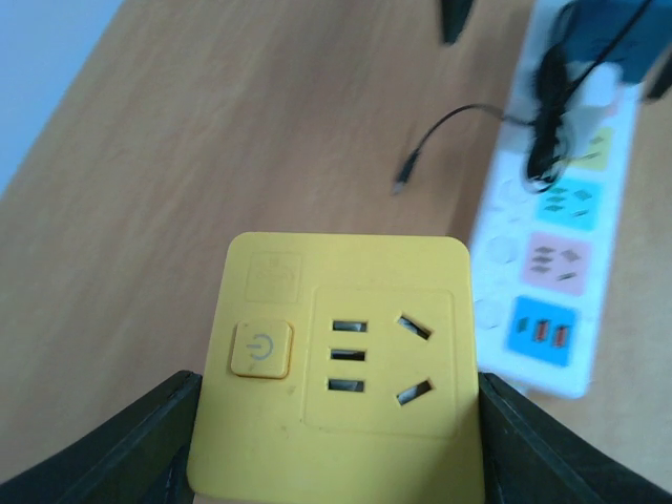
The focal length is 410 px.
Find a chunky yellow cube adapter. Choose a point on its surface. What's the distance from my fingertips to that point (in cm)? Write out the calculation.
Where the fingertips would meet: at (335, 394), depth ≈ 9.5 cm
Chunky yellow cube adapter: at (339, 393), depth ≈ 8.4 cm
Forward = object depth - fingertip depth = 8.4 - 9.5 = -1.1 cm
Right of the fingertips ≈ 0.1 cm
Down from the fingertips ≈ -0.4 cm
Straight-line distance = sqrt(forward^2 + right^2 + down^2) = sqrt((-1.1)^2 + 0.1^2 + (-0.4)^2) = 1.2 cm
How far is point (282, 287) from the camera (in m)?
0.094
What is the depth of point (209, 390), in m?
0.086
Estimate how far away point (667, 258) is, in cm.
25.8
